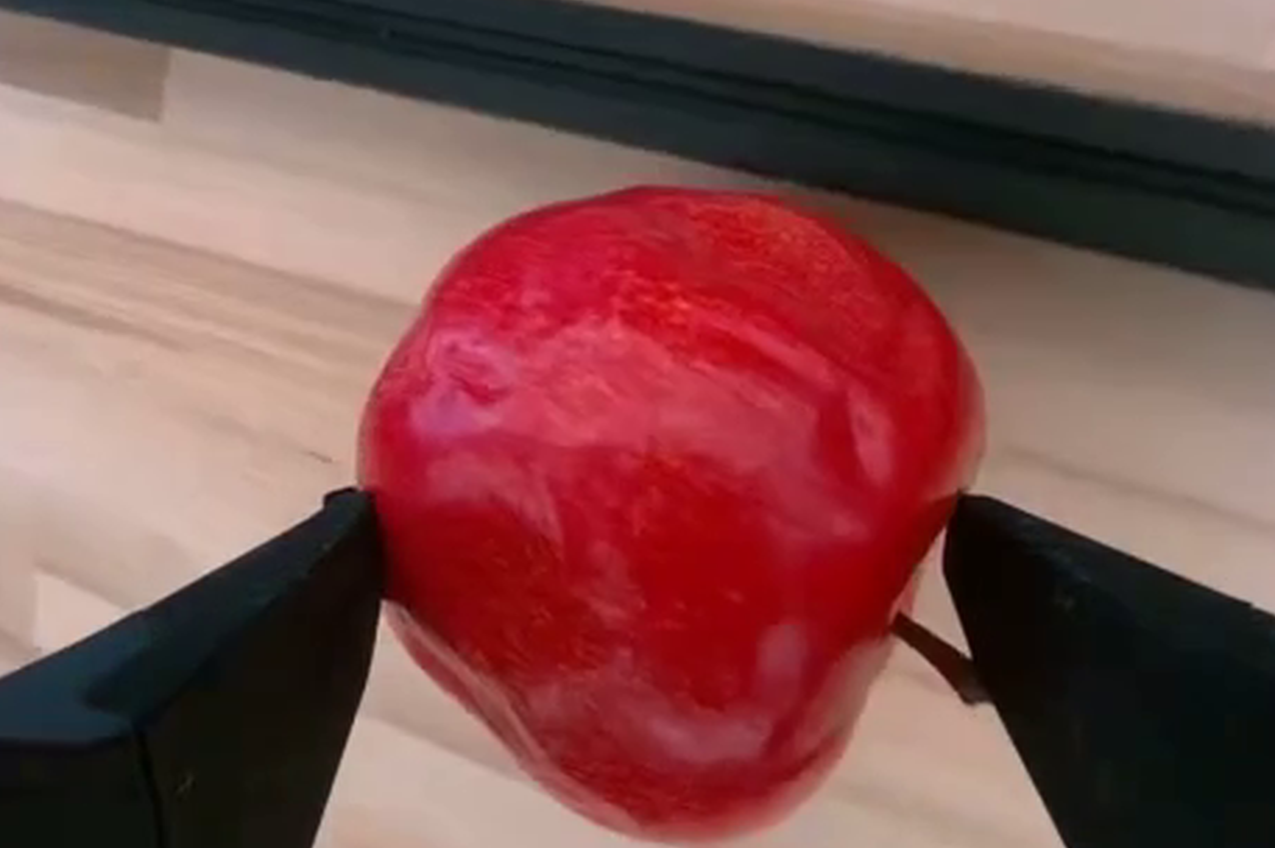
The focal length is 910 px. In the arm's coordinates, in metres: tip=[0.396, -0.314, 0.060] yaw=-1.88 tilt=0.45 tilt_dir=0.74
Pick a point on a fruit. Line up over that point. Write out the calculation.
Fruit: pixel (670, 439)
Where the gripper would land: (679, 529)
Gap right in the image: about 0.005 m
Gap up in the image: about 0.015 m
Image right, in the arm's axes = (cos(yaw), sin(yaw)) = (cos(-1.88), sin(-1.88)) = (-0.304, -0.953)
Image up, in the arm's axes = (-sin(yaw), cos(yaw)) = (0.953, -0.304)
Move = gap right * image right + gap up * image up = 0.005 * (-0.304, -0.953) + 0.015 * (0.953, -0.304) = (0.013, -0.009) m
Target = tip + move = (0.396, -0.314) + (0.013, -0.009) = (0.409, -0.323) m
Length of the move = sqrt(0.013^2 + (-0.009)^2) = 0.016 m
Already lined up (within 0.02 m)? 0.016 < 0.02, so yes
